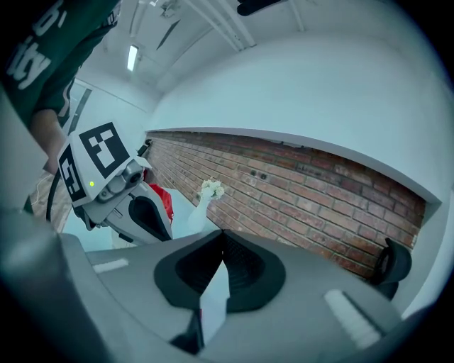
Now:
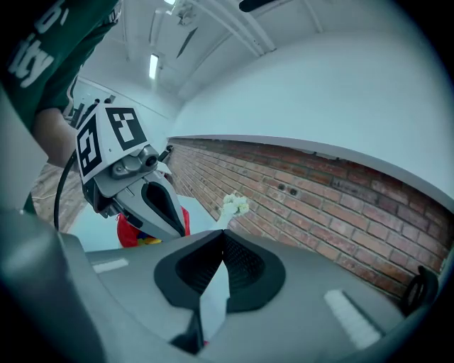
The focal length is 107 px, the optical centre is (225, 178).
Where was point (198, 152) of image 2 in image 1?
[178, 145]
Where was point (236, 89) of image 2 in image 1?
[214, 83]
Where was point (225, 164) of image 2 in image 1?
[204, 155]
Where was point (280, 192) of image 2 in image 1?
[252, 177]
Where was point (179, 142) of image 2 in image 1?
[158, 136]
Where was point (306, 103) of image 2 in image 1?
[275, 98]
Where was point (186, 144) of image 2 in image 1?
[165, 138]
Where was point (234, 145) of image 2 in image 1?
[211, 137]
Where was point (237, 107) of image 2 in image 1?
[215, 101]
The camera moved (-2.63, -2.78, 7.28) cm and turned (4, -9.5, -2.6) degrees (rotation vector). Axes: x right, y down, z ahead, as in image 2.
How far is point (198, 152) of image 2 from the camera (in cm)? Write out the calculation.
Match in image 1: (178, 145)
Lens distortion: small
With the camera's turn undone = (178, 145) rotated by (-4, 9.5, 2.6) degrees = (200, 153)
Disparity in x = 200 - 198 = 2 px, too small to triangulate
Estimated depth: about 142.2 cm
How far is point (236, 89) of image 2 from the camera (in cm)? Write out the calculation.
Match in image 1: (214, 83)
Lens distortion: too large to triangulate
Estimated depth: about 101.0 cm
